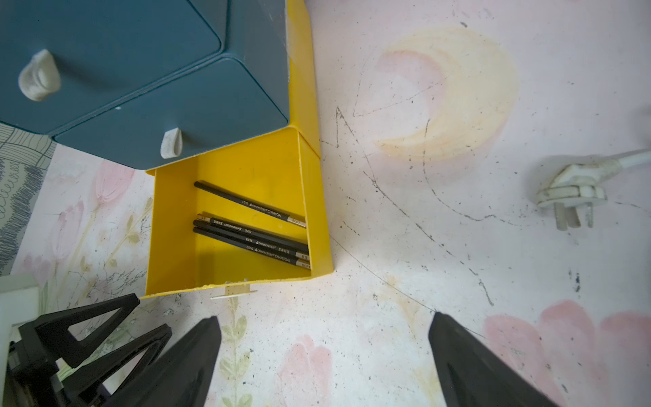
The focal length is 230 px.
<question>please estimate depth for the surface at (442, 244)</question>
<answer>About 20.4 centimetres from the camera.</answer>
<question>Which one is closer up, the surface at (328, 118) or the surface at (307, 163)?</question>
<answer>The surface at (307, 163), by the look of it.</answer>
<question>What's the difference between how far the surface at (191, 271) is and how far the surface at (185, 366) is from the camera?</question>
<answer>20.7 centimetres, approximately.</answer>
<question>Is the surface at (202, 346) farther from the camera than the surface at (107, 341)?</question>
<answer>No.</answer>
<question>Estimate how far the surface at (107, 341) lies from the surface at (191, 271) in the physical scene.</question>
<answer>It comes to 17.6 centimetres.</answer>
